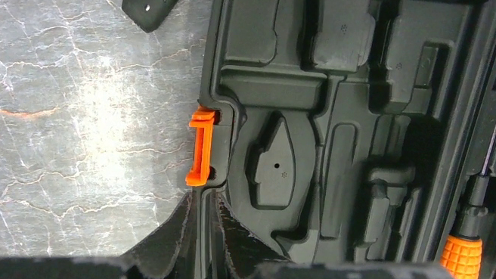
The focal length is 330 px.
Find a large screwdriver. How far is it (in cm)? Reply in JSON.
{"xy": [462, 255], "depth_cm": 21.2}
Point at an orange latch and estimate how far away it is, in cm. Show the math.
Location: (203, 117)
Edge pixels: (195, 186), (203, 107)
Span in pixels = sqrt((203 - 195)**2 + (186 - 107)**2) = 79 px
True span ~ 4.2 cm
Distance from the camera = focal length * true span / span in pixels = 330 * 4.2 / 79 = 17.5 cm
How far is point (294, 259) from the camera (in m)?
0.220
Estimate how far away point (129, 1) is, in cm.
17.6
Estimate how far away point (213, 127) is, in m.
0.172
